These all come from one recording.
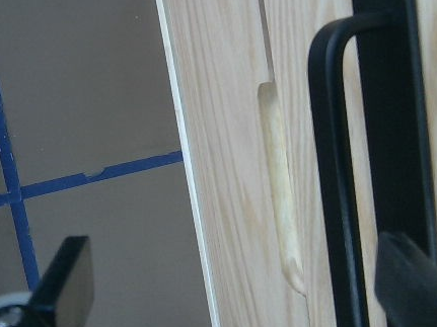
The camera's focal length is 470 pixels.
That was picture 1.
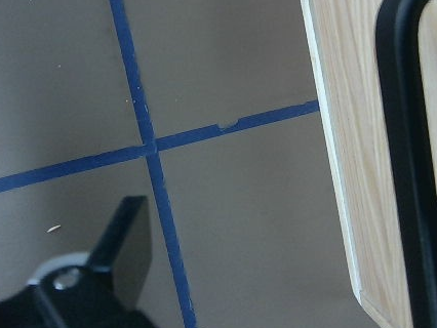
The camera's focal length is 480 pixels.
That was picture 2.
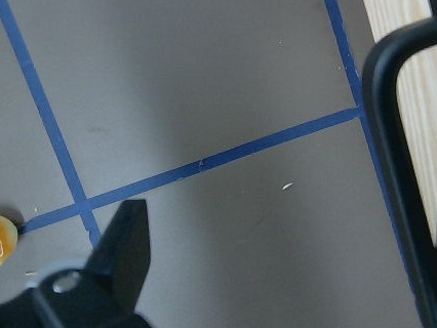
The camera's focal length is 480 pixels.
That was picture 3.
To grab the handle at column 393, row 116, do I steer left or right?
I'd say right.
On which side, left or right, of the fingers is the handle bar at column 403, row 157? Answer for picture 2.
I'm going with right.
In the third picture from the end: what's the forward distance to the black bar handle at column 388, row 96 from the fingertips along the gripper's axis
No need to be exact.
3 centimetres along the approach axis.
